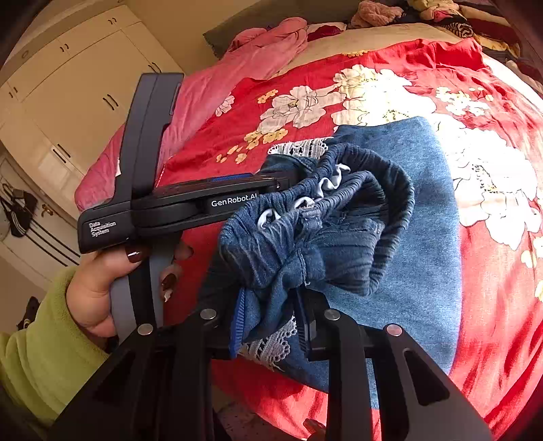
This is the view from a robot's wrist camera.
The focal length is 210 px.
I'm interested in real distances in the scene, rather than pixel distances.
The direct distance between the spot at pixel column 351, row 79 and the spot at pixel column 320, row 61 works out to 7.7 inches.
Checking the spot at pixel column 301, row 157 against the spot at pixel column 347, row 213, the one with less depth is the spot at pixel column 347, row 213.
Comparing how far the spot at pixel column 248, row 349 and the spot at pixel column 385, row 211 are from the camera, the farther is the spot at pixel column 248, row 349.
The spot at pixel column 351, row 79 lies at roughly 11.7 inches from the camera.
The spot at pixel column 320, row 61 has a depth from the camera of 16.3 inches.
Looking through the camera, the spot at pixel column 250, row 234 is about 3.7 inches away.
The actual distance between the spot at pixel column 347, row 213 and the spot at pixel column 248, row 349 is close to 4.3 inches.
